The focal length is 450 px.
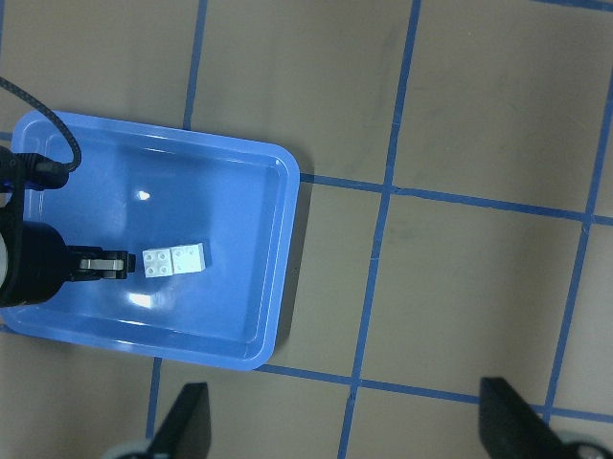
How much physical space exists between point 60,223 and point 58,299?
96 mm

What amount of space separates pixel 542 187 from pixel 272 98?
1.090 ft

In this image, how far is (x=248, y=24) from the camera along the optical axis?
514 mm

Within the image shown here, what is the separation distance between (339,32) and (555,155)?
0.942 ft

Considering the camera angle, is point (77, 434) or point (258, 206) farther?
point (77, 434)

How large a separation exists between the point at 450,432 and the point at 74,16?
2.218 feet

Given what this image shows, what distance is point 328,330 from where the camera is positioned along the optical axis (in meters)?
0.54

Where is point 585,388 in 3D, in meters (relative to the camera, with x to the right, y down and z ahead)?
(0.338, 0.194, 0.540)

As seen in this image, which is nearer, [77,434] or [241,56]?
[241,56]

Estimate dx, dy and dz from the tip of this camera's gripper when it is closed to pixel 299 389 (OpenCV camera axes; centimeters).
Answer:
(-2.3, 14.1, 39.3)

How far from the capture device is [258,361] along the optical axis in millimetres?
518

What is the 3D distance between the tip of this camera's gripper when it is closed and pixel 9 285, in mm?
312

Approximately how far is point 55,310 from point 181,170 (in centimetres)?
23.9

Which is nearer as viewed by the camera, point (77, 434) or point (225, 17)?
point (225, 17)

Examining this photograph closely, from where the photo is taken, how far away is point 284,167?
50.0 centimetres

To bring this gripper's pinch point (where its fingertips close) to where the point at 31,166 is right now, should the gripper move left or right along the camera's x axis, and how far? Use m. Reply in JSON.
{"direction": "left", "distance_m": 0.243}

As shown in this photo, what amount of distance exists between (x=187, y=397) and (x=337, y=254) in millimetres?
408

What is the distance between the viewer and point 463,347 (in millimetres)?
540

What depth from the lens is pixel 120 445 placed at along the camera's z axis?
56.8cm

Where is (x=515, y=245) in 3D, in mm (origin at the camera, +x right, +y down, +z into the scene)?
(245, 19, 526)

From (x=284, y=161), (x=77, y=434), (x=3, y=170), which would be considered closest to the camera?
(x=3, y=170)

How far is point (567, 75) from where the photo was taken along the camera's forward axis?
1.661ft

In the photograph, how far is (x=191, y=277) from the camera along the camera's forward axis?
21.42 inches

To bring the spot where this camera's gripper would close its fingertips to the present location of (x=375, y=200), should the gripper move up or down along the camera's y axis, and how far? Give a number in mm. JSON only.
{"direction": "up", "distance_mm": 92}

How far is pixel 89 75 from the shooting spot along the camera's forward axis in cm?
52.6

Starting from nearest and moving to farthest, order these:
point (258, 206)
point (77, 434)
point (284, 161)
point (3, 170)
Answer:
1. point (3, 170)
2. point (284, 161)
3. point (258, 206)
4. point (77, 434)

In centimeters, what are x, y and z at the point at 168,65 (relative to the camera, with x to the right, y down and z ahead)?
(-16.5, -19.3, 52.2)
